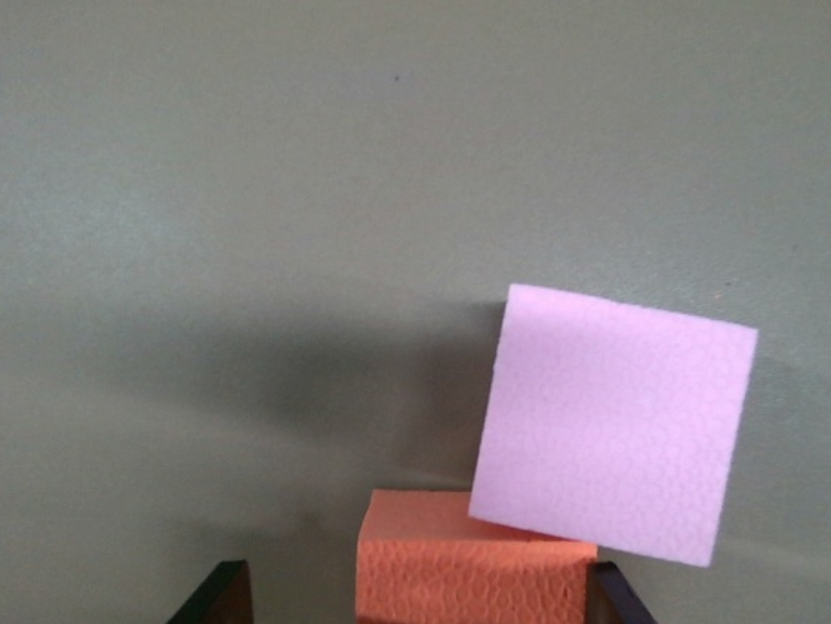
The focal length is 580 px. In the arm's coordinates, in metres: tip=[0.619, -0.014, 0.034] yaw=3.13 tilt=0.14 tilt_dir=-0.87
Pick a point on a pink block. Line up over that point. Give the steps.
Pink block: at (618, 399)
Going straight down, the gripper lands at: (420, 566)
Offset right in the picture ≈ 0.052 m
Offset up in the picture ≈ 0.050 m
Picture right, in the arm's axes = (cos(yaw), sin(yaw)) = (cos(3.13), sin(3.13)) = (-1.000, 0.012)
Picture up, in the arm's axes = (-sin(yaw), cos(yaw)) = (-0.012, -1.000)
Move = offset right × picture right + offset up × picture up = 0.052 × (-1.000, 0.012) + 0.050 × (-0.012, -1.000) = (-0.053, -0.049) m
Target = tip + move = (0.619, -0.014) + (-0.053, -0.049) = (0.566, -0.063) m
Length of the move = √((-0.053)² + (-0.049)²) = 0.072 m
Lined up before moving (within 0.02 m)? 0.072 ≥ 0.02, so no
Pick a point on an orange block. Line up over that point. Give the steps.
Orange block: at (470, 606)
Going straight down, the gripper lands at: (420, 566)
Offset right in the picture ≈ 0.016 m
Offset up in the picture ≈ -0.002 m
Picture right, in the arm's axes = (cos(yaw), sin(yaw)) = (cos(3.13), sin(3.13)) = (-1.000, 0.012)
Picture up, in the arm's axes = (-sin(yaw), cos(yaw)) = (-0.012, -1.000)
Move = offset right × picture right + offset up × picture up = 0.016 × (-1.000, 0.012) + (-0.002) × (-0.012, -1.000) = (-0.016, 0.002) m
Target = tip + move = (0.619, -0.014) + (-0.016, 0.002) = (0.603, -0.012) m
Length of the move = √((-0.016)² + 0.002²) = 0.016 m
Lined up before moving (within 0.02 m)? 0.016 < 0.02, so yes
